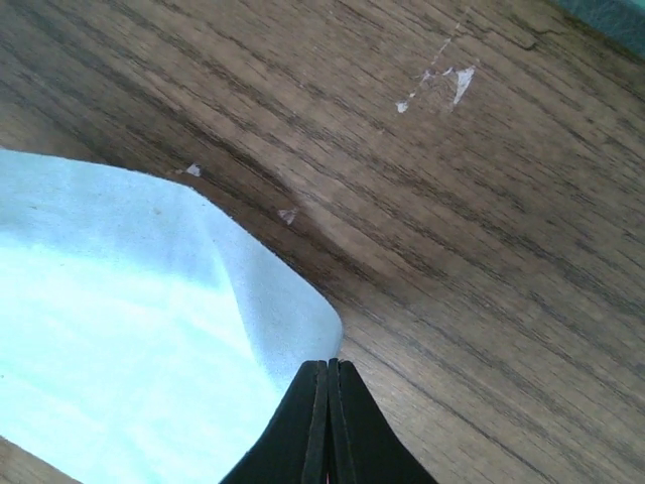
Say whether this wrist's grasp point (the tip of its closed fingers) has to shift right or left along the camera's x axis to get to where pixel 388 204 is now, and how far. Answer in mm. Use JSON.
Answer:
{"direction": "right", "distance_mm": 19}

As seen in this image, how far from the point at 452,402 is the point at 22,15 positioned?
0.610 ft

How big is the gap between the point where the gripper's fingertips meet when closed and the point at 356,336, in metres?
0.037

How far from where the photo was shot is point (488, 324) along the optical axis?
12.4cm

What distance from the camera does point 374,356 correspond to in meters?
0.131

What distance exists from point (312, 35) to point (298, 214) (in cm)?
5.3

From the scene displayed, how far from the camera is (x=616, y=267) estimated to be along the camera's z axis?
0.116m

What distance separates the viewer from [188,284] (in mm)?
131

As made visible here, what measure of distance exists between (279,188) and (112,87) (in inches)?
2.45

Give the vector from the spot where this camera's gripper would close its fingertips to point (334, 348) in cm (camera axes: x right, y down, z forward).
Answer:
(0.3, 0.1, 3.6)

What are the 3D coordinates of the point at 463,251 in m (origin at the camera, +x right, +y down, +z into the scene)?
(0.044, 0.003, 0.121)

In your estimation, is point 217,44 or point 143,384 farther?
point 143,384

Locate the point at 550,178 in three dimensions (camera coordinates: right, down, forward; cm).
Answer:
(6.7, -1.8, 11.4)

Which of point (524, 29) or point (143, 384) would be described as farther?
point (143, 384)

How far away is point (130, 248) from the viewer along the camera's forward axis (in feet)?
0.424

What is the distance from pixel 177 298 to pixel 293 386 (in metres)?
0.071

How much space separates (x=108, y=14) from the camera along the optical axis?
12.0cm

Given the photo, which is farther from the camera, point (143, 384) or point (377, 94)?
point (143, 384)

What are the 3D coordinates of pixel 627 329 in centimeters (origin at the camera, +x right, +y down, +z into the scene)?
(9.4, 2.7, 11.9)

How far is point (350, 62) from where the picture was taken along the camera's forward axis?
11.4 cm

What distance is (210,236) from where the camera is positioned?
0.127 meters

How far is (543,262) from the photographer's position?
0.389ft

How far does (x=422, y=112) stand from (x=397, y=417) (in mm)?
100

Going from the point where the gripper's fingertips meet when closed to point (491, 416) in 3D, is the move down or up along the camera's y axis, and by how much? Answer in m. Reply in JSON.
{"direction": "down", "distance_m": 0.024}

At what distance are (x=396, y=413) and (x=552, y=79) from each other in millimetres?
114
